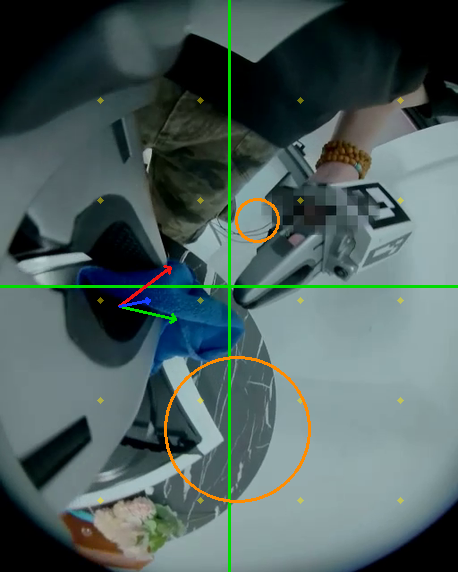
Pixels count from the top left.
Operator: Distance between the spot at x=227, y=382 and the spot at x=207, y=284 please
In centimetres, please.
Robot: In the real scene, the spot at x=227, y=382 and the spot at x=207, y=284 are separated by 19.5cm, point to point.
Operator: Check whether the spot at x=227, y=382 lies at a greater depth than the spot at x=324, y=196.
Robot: Yes.
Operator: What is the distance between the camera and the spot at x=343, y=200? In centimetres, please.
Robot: The image puts the spot at x=343, y=200 at a depth of 8.0cm.
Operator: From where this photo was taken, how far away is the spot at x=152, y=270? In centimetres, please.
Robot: From the lens, the spot at x=152, y=270 is about 8.2cm away.
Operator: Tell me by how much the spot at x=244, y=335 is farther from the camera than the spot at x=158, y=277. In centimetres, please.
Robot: The offset in depth of the spot at x=244, y=335 relative to the spot at x=158, y=277 is 20.2cm.
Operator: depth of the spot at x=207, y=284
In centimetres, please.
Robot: The camera's distance to the spot at x=207, y=284 comes out to 25.7cm.
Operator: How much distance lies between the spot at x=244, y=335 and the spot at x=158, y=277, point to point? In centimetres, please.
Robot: Straight-line distance, the spot at x=244, y=335 to the spot at x=158, y=277: 24.2cm.
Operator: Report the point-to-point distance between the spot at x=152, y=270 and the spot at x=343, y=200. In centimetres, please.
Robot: The estimated distance from the spot at x=343, y=200 to the spot at x=152, y=270 is 15.5cm.
